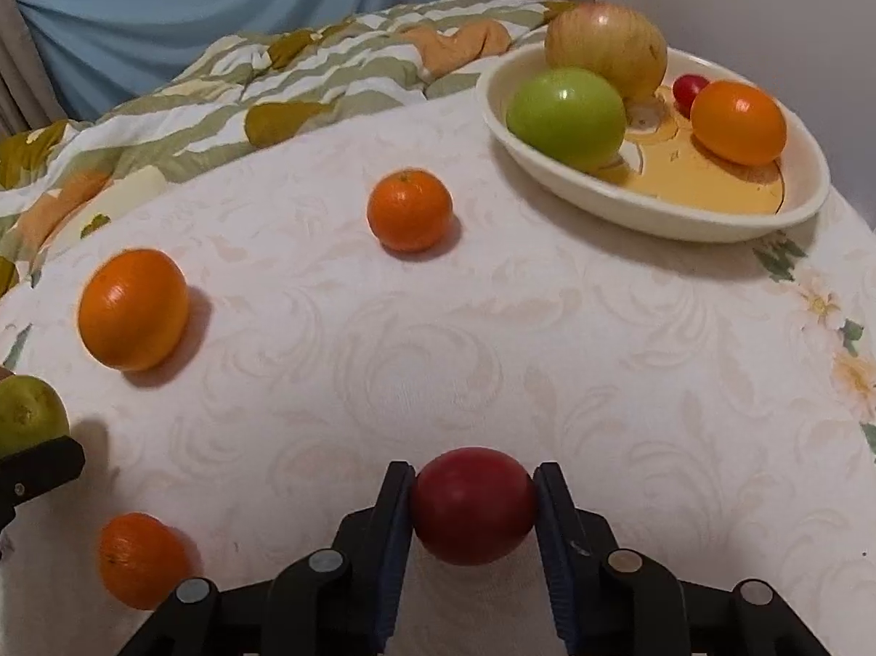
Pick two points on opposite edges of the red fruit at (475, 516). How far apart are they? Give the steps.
Actual size: about 3.0 cm
Opposite edges: (465, 447), (483, 563)
Size in pixels = sqrt((483 - 465)^2 + (563 - 447)^2) = 117 px
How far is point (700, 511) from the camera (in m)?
0.13
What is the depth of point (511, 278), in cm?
18.1
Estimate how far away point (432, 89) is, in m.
0.63
